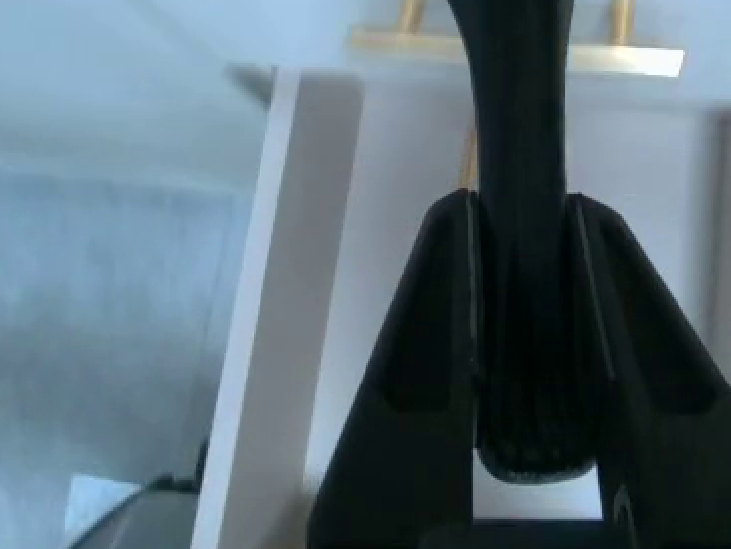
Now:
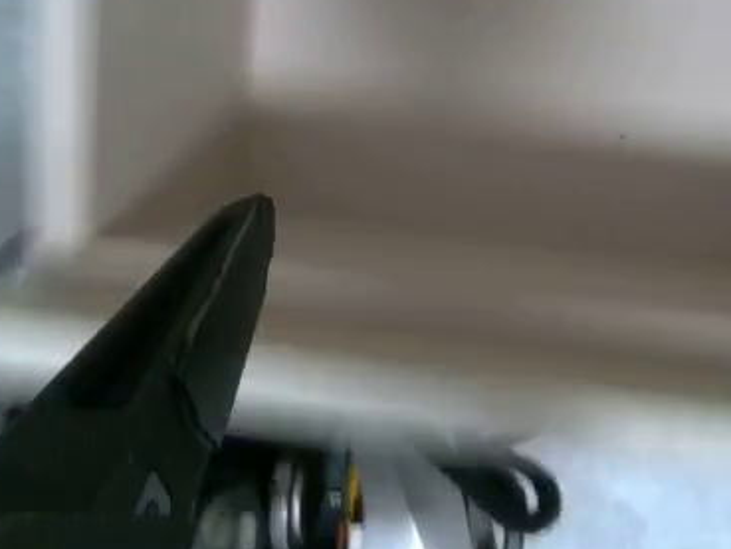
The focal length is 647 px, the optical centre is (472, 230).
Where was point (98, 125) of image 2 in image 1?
[228, 548]
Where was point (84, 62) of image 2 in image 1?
[228, 514]
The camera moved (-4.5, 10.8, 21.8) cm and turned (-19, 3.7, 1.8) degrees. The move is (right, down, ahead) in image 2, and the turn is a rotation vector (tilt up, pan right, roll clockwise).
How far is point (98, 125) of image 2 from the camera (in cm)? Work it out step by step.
In image 1: (228, 548)
Lens distortion: small
With the camera's turn undone = (228, 548) rotated by (19, -3.7, -1.8) degrees = (212, 323)
Shift in y = 323 − 125 = 198 px
Pixels from centre = 323 − 230 = 93 px
Depth = (focal length × move down − pixels from centre × move ahead) / shift = (647 × 10.8 − 93 × 21.8) / 198 = (6987.6 − 2027.4) / 198 = 4960.2 / 198 = 25.1 cm
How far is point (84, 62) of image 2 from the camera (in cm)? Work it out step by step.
In image 1: (228, 514)
Lens distortion: small
With the camera's turn undone = (228, 514) rotated by (19, -3.7, -1.8) degrees = (207, 295)
Shift in y = 295 − 62 = 233 px
Pixels from centre = 295 − 230 = 65 px
Depth = (focal length × move down − pixels from centre × move ahead) / shift = (647 × 10.8 − 65 × 21.8) / 233 = (6987.6 − 1417) / 233 = 5570.6 / 233 = 23.9 cm
